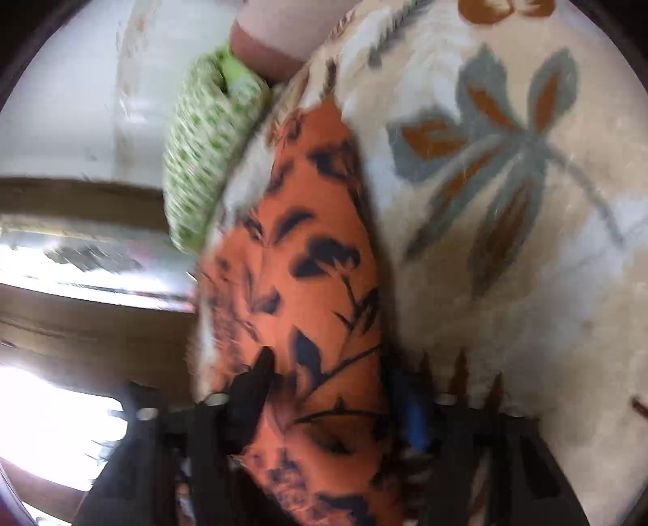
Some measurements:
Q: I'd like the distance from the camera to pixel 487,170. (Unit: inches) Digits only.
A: 3.8
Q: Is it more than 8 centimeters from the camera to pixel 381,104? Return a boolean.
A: True
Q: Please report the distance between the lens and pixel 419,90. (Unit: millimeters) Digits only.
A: 131
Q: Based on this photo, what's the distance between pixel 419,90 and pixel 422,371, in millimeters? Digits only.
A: 188
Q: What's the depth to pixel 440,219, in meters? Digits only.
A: 0.120
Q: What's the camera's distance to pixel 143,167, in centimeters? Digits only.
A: 88.3
